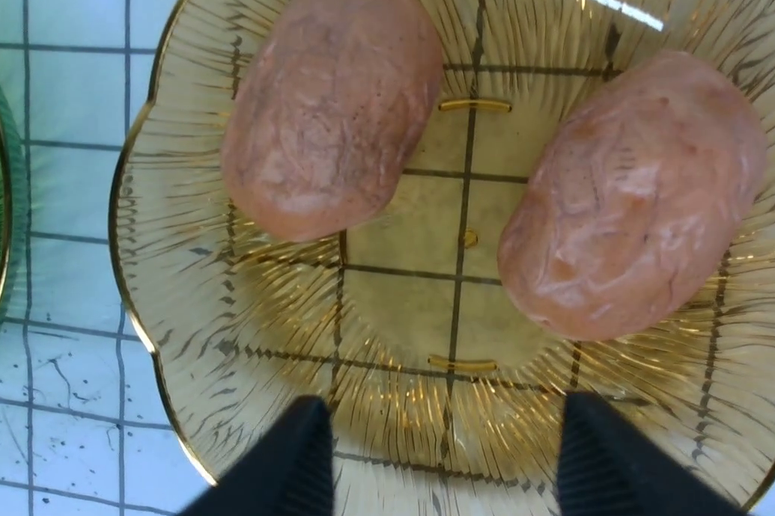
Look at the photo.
1. For a two-finger grasp, how wide is the potato at pixel (x=643, y=187), in inches?
2.4
2. Give me the longest visible dimension of the potato at pixel (x=643, y=187). Use inches.
3.6
3. Please report the distance between the lens and the potato at pixel (x=643, y=187). Use inches.
7.6
